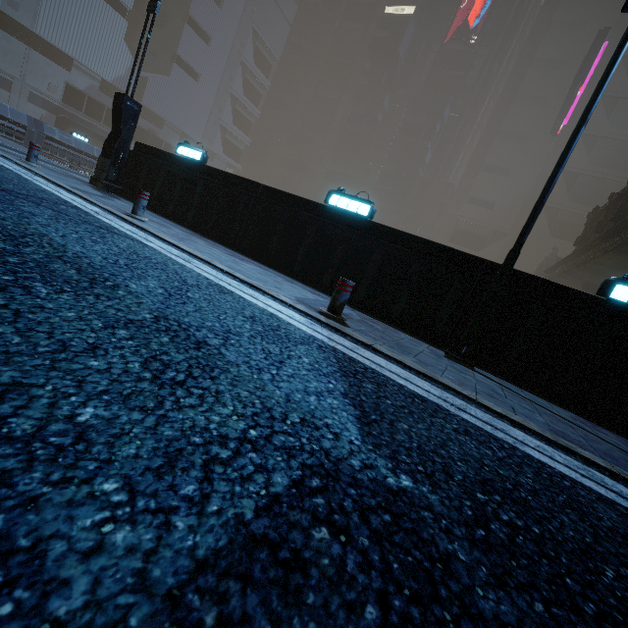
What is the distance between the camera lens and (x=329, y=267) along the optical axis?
7.60m

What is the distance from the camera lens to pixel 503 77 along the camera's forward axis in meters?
68.8

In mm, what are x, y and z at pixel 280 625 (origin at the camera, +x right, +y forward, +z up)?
(-71, 660, -655)

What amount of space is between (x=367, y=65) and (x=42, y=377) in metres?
83.7

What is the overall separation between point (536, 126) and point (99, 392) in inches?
2849

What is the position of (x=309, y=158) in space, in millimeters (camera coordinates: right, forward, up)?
(-981, 69750, 34548)

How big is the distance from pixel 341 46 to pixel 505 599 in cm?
8965

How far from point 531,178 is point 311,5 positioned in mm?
59774

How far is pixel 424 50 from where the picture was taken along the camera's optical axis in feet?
202

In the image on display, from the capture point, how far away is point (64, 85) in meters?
40.9

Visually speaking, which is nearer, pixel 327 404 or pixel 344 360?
pixel 327 404

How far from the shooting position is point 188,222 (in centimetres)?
967

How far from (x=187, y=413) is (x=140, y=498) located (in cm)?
41

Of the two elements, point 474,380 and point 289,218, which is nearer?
point 474,380

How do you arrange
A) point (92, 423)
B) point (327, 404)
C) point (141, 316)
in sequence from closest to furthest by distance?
point (92, 423) → point (327, 404) → point (141, 316)

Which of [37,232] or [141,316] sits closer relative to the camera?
[141,316]

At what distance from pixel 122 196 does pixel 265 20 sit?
71.7m

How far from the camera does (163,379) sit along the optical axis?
1355 mm

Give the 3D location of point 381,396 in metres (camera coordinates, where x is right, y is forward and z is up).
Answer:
(0.48, 2.26, -0.60)

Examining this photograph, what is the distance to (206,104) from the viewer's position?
189 feet

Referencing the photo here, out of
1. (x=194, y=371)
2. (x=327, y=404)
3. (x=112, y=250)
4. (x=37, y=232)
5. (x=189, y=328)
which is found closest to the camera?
(x=194, y=371)

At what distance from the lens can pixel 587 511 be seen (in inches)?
71.3

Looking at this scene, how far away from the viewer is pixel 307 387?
6.22ft
